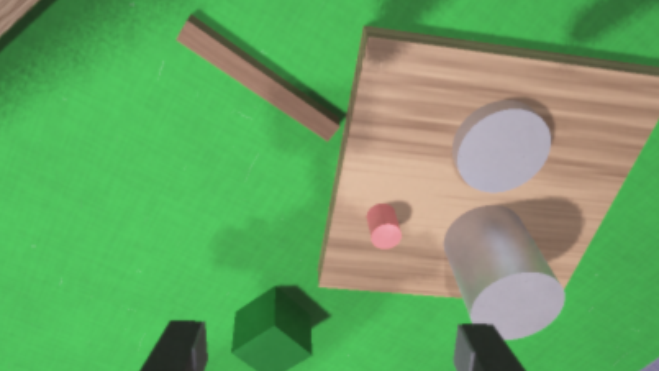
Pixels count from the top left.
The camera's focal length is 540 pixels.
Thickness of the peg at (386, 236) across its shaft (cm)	1.7
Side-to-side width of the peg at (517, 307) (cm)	5.0
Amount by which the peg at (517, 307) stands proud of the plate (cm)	6.2
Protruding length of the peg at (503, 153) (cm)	1.2
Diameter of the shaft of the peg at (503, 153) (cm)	5.0
